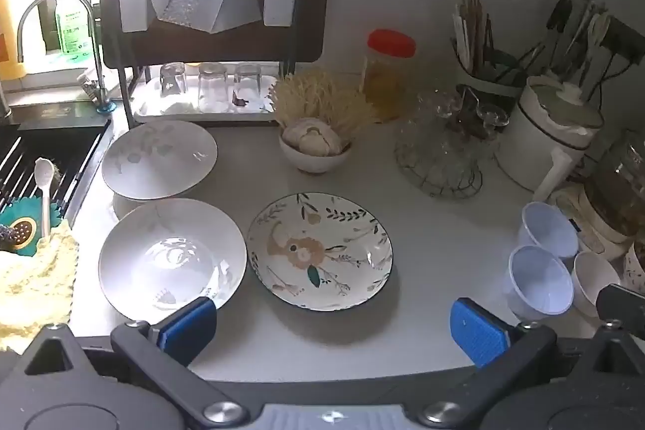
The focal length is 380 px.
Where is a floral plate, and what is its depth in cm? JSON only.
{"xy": [317, 249], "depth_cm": 48.9}
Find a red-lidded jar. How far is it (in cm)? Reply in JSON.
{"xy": [389, 56], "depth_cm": 64.0}
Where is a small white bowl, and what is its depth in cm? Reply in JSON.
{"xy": [593, 274], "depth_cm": 53.0}
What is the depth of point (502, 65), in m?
0.696
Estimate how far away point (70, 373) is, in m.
0.060
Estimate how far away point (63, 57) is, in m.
0.661
